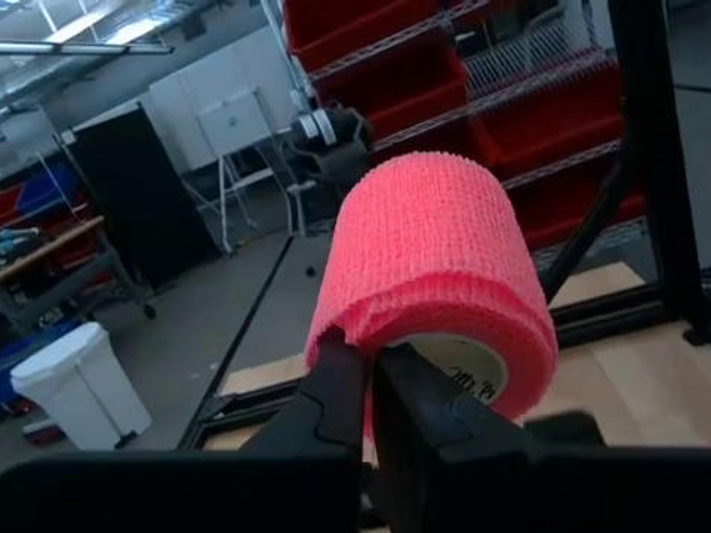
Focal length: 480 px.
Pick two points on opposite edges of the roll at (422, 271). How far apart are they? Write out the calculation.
True span ≈ 5.0 cm
Opposite edges: (333, 248), (545, 303)
Span in pixels = sqrt((545 - 333)^2 + (303 - 248)^2) = 219 px
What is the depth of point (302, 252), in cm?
411.3
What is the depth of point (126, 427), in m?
2.483
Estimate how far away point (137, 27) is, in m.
5.009
